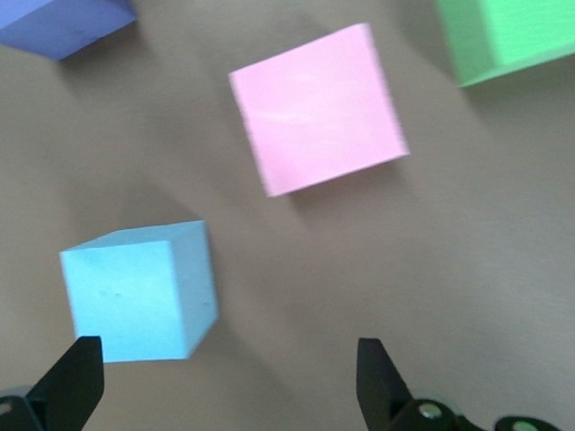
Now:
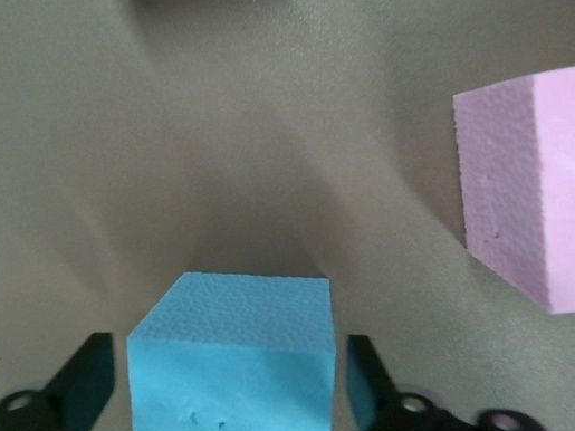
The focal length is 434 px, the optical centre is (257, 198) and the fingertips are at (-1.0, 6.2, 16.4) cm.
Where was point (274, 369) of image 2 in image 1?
[138, 255]
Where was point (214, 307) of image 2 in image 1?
[119, 237]
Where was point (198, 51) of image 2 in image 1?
[103, 90]
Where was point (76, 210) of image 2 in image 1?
[48, 200]
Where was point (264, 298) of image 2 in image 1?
[150, 230]
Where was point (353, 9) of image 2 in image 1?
[186, 49]
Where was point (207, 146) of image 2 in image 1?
[119, 147]
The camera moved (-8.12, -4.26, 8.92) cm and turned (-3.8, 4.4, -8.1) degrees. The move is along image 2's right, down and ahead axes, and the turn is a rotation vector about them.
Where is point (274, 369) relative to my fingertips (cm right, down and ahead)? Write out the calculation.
Same point in image 1: (138, 255)
Lens distortion: small
With the camera's turn undone = (138, 255) rotated by (3.8, -4.4, 8.1) degrees = (97, 207)
Shift in x = 97 - 274 = -177 px
Pixels from centre = 97 - 257 = -160 px
Depth = (focal length * move right - pixels from centre * move ahead) / shift = (434 * (-8.12) - (-160) * 8.92) / (-177) = (-3524.08 - (-1427.2)) / (-177) = -2096.88 / (-177) = 11.8 cm
Right of the camera = (x - centre x) * depth / focal length = (274 - 257) * 11.8 / 434 = 0.5 cm
Down from the camera = (y - centre y) * depth / focal length = (369 - 198) * 11.8 / 434 = 4.6 cm
Offset = (right, down, depth) - fingertips = (0.5, 4.6, 11.8) - (-1.0, 6.2, 16.4) = (1.5, -1.6, -4.6) cm
Between the fingers? no
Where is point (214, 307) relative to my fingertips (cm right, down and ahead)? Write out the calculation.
Same point in image 1: (119, 237)
Lens distortion: small
With the camera's turn undone = (119, 237) rotated by (3.8, -4.4, 8.1) degrees = (80, 186)
Shift in x = 80 - 214 = -134 px
Pixels from centre = 80 - 257 = -177 px
Depth = (focal length * move right - pixels from centre * move ahead) / shift = (434 * (-8.12) - (-177) * 8.92) / (-134) = (-3524.08 - (-1578.84)) / (-134) = -1945.24 / (-134) = 14.5 cm
Right of the camera = (x - centre x) * depth / focal length = (214 - 257) * 14.5 / 434 = -1.4 cm
Down from the camera = (y - centre y) * depth / focal length = (307 - 198) * 14.5 / 434 = 3.6 cm
Offset = (right, down, depth) - fingertips = (-1.4, 3.6, 14.5) - (-1.0, 6.2, 16.4) = (-0.4, -2.6, -1.9) cm
Between the fingers? no
